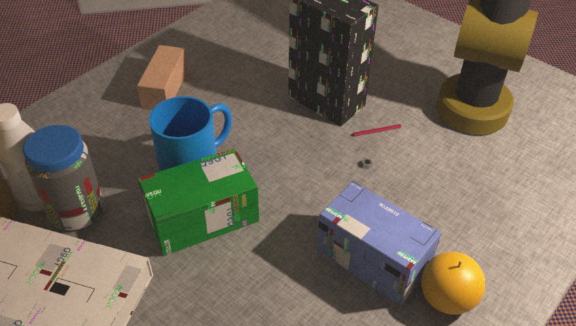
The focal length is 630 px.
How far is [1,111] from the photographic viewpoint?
0.69 metres

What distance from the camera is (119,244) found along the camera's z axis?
74.6 cm

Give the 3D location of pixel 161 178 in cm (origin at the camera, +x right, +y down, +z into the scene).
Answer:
(-14.6, 1.8, 73.2)

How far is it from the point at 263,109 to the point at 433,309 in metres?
0.38

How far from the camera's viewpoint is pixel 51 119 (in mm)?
891

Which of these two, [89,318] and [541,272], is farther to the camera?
[541,272]

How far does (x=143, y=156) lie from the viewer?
2.771ft

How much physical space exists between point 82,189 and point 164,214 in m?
0.10

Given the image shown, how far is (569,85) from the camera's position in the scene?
954 mm

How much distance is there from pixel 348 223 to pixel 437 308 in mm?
129

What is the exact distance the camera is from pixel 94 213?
756mm

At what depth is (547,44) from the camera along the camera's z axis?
2.39 meters

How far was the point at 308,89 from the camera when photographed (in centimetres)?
88.8

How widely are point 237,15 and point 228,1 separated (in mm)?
48

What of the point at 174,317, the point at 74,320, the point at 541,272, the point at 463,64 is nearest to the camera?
the point at 74,320

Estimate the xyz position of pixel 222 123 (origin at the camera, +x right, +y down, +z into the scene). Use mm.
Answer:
(-92, -55, 889)

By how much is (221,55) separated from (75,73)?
1418 millimetres

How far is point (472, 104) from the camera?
2.840ft

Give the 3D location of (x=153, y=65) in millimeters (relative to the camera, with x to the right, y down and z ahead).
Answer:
(-192, -140, 909)

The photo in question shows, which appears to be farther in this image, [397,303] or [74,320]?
[397,303]

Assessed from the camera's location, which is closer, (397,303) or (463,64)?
(397,303)

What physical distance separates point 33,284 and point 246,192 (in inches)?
9.68

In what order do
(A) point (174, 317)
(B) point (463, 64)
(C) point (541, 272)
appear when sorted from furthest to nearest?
(B) point (463, 64) → (C) point (541, 272) → (A) point (174, 317)
